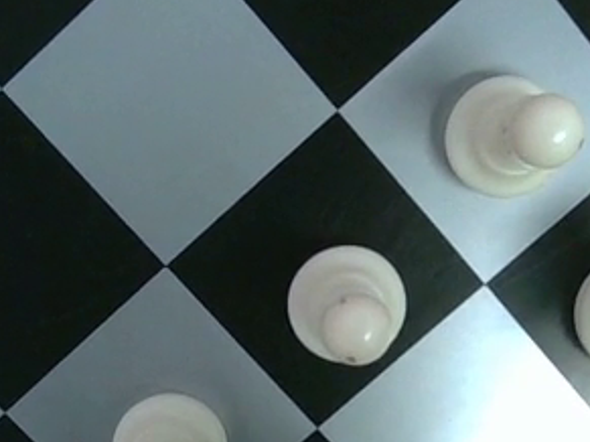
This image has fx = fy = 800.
**Question:** Tell me the distance from the camera to the spot at (363, 345).
**Answer:** About 3.5 in

**Question:** Is the spot at (242, 122) less than 7 in out from the lens? Yes or no?
**Answer:** Yes

**Question:** Estimate the camera's range to the spot at (457, 195).
**Answer:** About 4.3 in

**Question:** Estimate how far from the lens the spot at (345, 33) is.
**Answer:** About 4.3 in

**Question:** How far off is the spot at (414, 165) from whoever took this picture?
**Answer:** About 4.3 in

